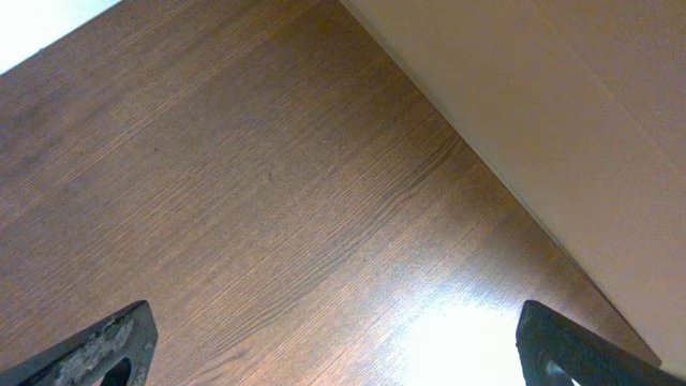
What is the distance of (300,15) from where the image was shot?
0.457 metres

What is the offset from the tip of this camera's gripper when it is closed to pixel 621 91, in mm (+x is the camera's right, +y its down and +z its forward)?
(222, -114, 177)

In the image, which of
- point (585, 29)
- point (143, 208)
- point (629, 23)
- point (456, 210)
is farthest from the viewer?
point (456, 210)

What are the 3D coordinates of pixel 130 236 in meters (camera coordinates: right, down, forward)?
(-0.235, 0.050, 0.388)

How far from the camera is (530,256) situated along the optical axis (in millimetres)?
448

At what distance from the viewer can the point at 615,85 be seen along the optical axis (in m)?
0.272

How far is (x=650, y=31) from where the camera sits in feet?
0.764

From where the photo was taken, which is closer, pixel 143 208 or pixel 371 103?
pixel 143 208

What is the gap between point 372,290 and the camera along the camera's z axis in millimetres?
414

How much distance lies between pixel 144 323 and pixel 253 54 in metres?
0.418

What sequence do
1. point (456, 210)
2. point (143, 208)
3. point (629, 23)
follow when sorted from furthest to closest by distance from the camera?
point (456, 210)
point (143, 208)
point (629, 23)

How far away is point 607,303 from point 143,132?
0.624 m

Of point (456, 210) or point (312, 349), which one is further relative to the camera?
point (456, 210)

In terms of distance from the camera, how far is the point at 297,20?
17.92 inches

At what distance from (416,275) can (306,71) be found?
11.46 inches

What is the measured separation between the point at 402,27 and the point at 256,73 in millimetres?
188

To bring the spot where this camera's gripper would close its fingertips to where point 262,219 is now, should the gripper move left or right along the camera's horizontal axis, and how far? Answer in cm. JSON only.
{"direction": "left", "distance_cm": 9.1}

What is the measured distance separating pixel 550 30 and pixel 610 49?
47mm

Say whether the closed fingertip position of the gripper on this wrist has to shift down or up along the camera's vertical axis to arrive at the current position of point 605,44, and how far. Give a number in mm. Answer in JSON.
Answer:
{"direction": "up", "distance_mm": 146}

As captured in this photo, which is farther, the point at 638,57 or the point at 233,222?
the point at 233,222

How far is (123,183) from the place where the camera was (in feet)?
1.297

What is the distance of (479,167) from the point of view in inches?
18.02

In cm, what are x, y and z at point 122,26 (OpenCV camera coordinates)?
(-26.7, -20.4, 42.3)

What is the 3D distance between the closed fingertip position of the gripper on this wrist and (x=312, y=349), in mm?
334

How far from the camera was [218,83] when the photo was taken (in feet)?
1.404

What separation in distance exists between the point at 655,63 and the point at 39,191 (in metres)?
0.580

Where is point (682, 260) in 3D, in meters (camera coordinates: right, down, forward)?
(0.324, 0.064, 0.327)
